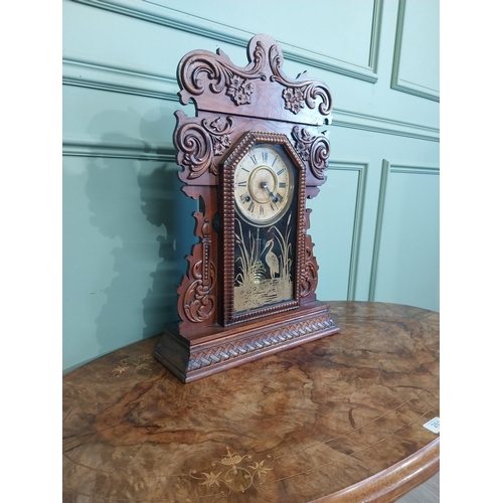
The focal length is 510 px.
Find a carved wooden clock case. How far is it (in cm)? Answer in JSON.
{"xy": [247, 212], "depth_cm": 85.5}
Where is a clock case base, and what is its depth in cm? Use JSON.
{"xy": [240, 341], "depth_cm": 85.1}
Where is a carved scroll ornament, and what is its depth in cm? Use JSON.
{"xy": [220, 74], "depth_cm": 80.1}
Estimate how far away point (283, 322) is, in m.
0.907
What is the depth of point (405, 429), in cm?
70.2
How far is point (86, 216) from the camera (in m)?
0.874
